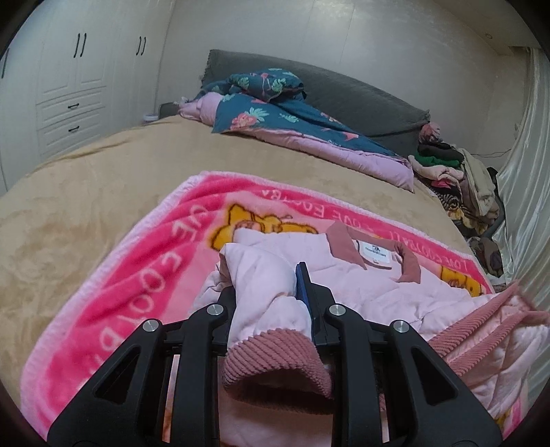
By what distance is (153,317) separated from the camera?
0.219 metres

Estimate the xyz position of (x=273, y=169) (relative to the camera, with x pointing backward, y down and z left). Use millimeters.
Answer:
(-791, -187, 5)

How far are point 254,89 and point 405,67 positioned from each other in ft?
5.251

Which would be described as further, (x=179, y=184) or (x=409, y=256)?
(x=179, y=184)

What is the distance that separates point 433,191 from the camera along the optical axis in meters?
1.292

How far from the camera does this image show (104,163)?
0.547 m

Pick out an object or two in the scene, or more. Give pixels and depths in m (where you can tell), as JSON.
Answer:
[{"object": "pale pink quilted jacket", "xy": [361, 286], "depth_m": 0.261}, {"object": "folded blue floral duvet", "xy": [275, 117], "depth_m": 1.058}, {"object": "beige bed cover", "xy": [86, 192]}, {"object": "bright pink cartoon blanket", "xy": [138, 292], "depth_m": 0.237}]

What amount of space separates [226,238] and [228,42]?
7.219 ft

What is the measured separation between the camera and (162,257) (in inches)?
11.67

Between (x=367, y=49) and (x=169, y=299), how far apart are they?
2.320 meters

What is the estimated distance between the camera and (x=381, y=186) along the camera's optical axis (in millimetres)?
973

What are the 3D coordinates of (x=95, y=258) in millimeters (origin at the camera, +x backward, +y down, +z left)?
(-270, 71, 319)

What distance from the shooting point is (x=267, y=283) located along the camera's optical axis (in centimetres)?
8.8

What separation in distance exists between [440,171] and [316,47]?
5.087ft

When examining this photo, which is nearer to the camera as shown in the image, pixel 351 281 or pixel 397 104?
pixel 351 281

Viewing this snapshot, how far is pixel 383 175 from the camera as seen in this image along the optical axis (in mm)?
1045

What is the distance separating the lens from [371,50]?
139.6 cm

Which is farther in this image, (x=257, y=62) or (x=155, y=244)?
(x=257, y=62)
